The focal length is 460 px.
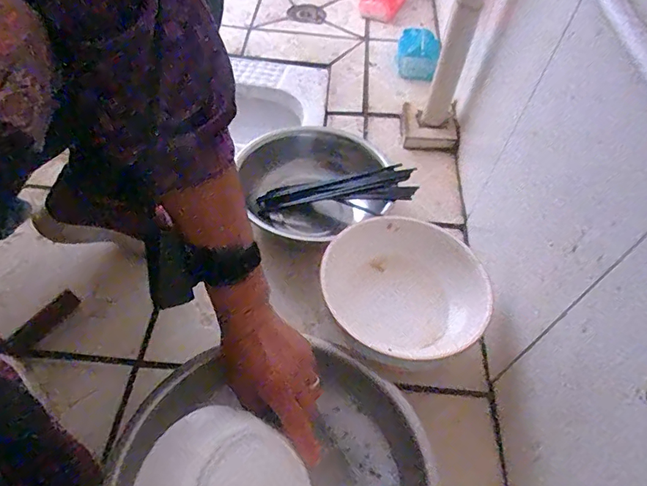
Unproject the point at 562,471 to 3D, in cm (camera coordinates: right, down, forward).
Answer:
(24.0, 22.9, 45.9)

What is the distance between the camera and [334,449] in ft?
1.825

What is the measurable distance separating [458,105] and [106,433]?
83.8 centimetres

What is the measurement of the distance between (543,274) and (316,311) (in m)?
0.324

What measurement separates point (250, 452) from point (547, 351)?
341 millimetres

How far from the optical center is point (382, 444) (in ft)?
1.802

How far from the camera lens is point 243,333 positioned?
42.9 cm

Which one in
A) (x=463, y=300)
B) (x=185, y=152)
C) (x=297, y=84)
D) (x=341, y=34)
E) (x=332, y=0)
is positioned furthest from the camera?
(x=332, y=0)

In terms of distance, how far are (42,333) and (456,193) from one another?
71.6cm

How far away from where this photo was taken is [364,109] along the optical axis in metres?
1.038

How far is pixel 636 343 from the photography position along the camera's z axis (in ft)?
1.230

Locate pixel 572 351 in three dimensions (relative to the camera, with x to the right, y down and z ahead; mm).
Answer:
(251, 109, 461)

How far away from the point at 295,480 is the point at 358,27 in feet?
3.779

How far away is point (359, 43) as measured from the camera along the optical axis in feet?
3.887

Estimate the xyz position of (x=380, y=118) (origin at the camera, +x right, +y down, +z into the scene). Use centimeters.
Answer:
(12.5, -27.3, 100.3)

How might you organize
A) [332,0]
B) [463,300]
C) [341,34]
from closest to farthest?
[463,300], [341,34], [332,0]

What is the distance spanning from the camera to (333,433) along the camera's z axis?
568mm

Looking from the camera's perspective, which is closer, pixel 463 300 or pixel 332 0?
pixel 463 300

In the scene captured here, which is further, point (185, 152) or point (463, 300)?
point (463, 300)

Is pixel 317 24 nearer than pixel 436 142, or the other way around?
pixel 436 142

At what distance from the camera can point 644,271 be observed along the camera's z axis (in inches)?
14.58

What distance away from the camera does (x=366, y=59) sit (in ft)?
3.737

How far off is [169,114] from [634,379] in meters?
0.424
